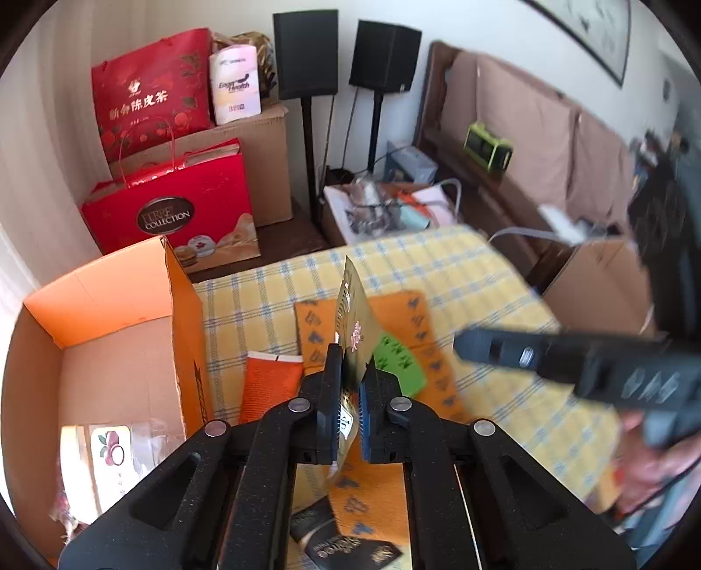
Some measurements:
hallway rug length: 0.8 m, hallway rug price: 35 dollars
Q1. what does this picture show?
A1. a black gripper holds a gold packet over a table with a yellow checked cloth, with an open cardboard box to the left and a sofa and speakers behind.

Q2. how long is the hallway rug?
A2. the hallway rug is 0.8 m long.

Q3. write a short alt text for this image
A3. a gripper holding a gold packet above a cluttered table in a living room.

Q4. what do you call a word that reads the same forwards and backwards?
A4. a palindrome

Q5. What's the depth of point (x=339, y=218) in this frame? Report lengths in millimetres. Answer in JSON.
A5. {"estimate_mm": 566}

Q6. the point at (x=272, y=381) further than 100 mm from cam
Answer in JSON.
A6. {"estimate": true}

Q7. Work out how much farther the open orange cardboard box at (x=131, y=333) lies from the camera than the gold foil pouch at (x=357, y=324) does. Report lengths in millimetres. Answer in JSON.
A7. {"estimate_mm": 121}

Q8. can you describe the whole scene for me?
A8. a black gripper is holding a thin gold packet above a table covered in a yellow plaid cloth, where a few colourful packets and an orange cloth are lying. an open orange and brown box sits on the left, with red gift packaging behind it. further back there are two black speakers on stands and a wooden sofa with brownish cushions, and another gripper is on the right near someone's hand.

